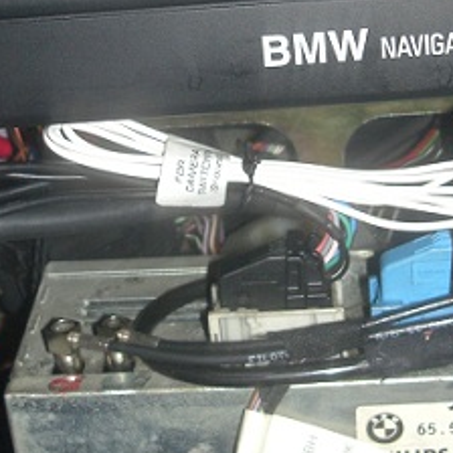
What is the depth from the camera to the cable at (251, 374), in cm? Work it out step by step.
Edges: (151, 371), (364, 371)
Real size across the view ≈ 4.9 cm
Apparent size = 364 - 151 = 213 px
Focal length ≈ 1330 px
Distance = focal length · real size / apparent size = 1330 · 4.9 / 213 = 30.6 cm
